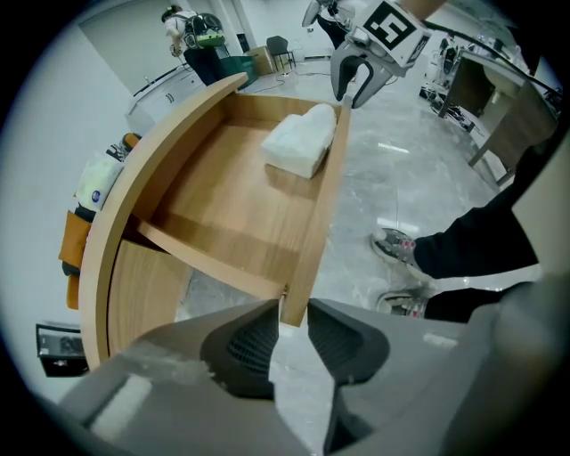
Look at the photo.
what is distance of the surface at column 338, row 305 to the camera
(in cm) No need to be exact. About 9 cm
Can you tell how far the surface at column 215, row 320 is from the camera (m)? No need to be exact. About 0.06 m
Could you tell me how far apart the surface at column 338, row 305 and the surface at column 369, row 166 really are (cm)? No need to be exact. About 69 cm
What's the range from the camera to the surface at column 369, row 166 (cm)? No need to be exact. About 55 cm
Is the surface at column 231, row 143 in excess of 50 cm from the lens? No
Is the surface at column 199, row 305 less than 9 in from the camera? No
